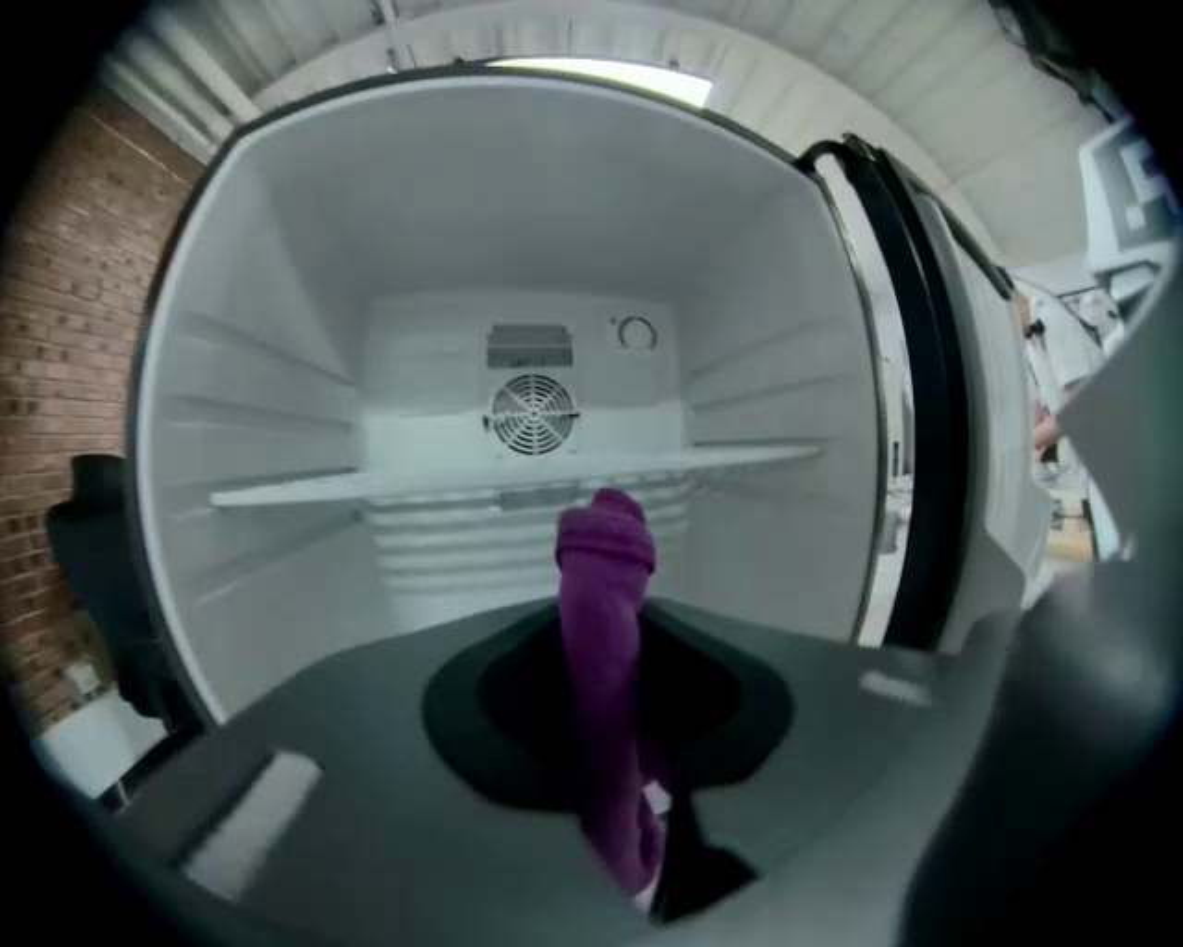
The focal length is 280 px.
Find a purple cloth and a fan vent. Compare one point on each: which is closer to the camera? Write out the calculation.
Purple cloth: pixel (605, 557), depth: about 8.0 cm
Fan vent: pixel (531, 415), depth: about 25.6 cm
Depths: 8.0 < 25.6
Closer to the camera: purple cloth
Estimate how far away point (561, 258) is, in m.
0.218
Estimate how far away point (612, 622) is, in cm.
7.5
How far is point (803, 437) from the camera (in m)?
0.169
